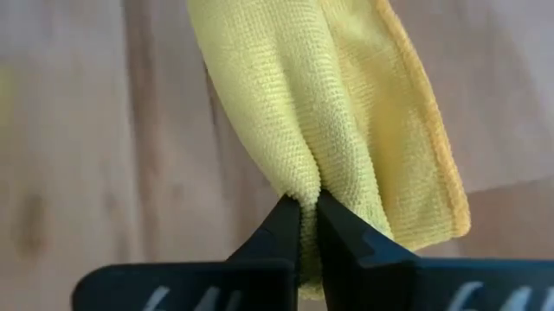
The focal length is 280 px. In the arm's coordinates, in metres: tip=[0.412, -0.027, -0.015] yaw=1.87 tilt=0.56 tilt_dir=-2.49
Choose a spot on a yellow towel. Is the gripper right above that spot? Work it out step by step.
Yellow towel: pixel (305, 177)
Spot straight below the gripper: (305, 204)
Offset right in the image: about 0.003 m
Offset up in the image: about 0.009 m
Image right, in the arm's axes = (cos(yaw), sin(yaw)) = (cos(1.87), sin(1.87)) = (-0.295, 0.956)
Image up, in the arm's axes = (-sin(yaw), cos(yaw)) = (-0.956, -0.295)
Move = offset right * image right + offset up * image up = 0.003 * (-0.295, 0.956) + 0.009 * (-0.956, -0.295) = (-0.009, 0.000) m
Target = tip + move = (0.412, -0.027) + (-0.009, 0.000) = (0.403, -0.027) m
Length of the move = sqrt((-0.009)^2 + 0.000^2) = 0.009 m
Lined up (within 0.02 m)? 0.009 < 0.02, so yes
